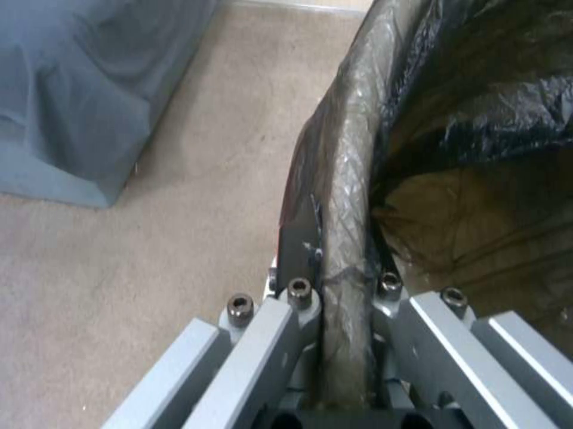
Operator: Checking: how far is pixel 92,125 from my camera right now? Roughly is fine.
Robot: 18 in
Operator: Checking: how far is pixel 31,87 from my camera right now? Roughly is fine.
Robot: 16 in
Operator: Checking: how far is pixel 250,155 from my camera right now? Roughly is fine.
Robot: 28 in
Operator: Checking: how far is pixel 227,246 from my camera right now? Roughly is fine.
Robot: 23 in
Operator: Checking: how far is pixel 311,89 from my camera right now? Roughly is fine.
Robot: 33 in
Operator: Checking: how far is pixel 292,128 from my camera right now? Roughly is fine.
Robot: 30 in
